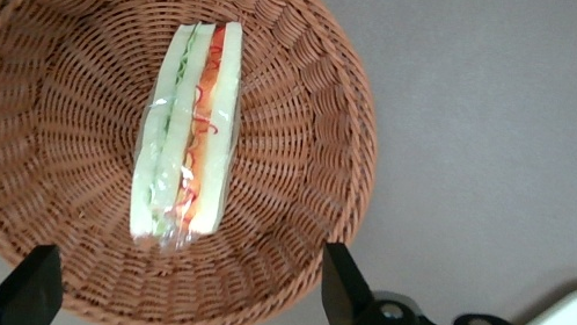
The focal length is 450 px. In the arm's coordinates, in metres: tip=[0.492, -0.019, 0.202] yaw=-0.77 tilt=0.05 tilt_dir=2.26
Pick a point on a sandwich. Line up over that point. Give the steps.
Sandwich: at (188, 130)
Where the gripper would land: (245, 138)
Gap right in the image ≈ -0.028 m
Gap up in the image ≈ 0.023 m
Image right, in the arm's axes = (cos(yaw), sin(yaw)) = (cos(-0.77), sin(-0.77)) = (0.718, -0.696)
Image up, in the arm's axes = (-sin(yaw), cos(yaw)) = (0.696, 0.718)
Move = gap right · image right + gap up · image up = -0.028 · (0.718, -0.696) + 0.023 · (0.696, 0.718) = (-0.004, 0.036) m
Target = tip + move = (0.492, -0.019) + (-0.004, 0.036) = (0.488, 0.017) m
Distance to move = √((-0.004)² + 0.036²) = 0.036 m
Lined up to begin with (within 0.02 m)? 0.036 ≥ 0.02, so no
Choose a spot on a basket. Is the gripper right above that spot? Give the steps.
Basket: at (51, 52)
Where the gripper would land: (245, 138)
Gap right in the image ≈ -0.146 m
Gap up in the image ≈ 0.066 m
Image right, in the arm's axes = (cos(yaw), sin(yaw)) = (cos(-0.77), sin(-0.77)) = (0.718, -0.696)
Image up, in the arm's axes = (-sin(yaw), cos(yaw)) = (0.696, 0.718)
Move = gap right · image right + gap up · image up = -0.146 · (0.718, -0.696) + 0.066 · (0.696, 0.718) = (-0.059, 0.149) m
Target = tip + move = (0.492, -0.019) + (-0.059, 0.149) = (0.433, 0.130) m
Distance to move = √((-0.059)² + 0.149²) = 0.160 m
Lined up (within 0.02 m)? 0.160 ≥ 0.02, so no
